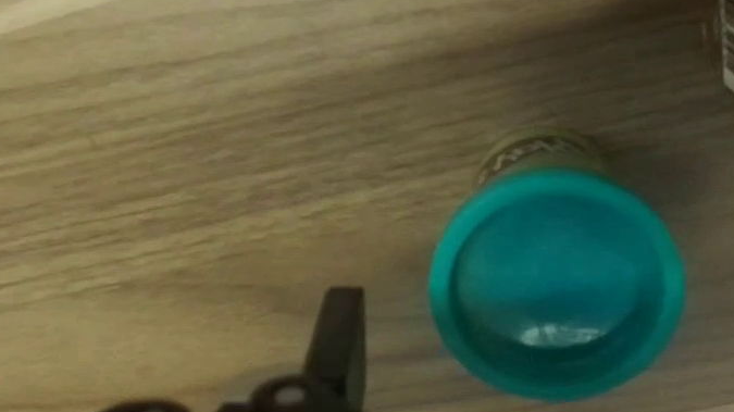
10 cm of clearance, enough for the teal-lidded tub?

yes

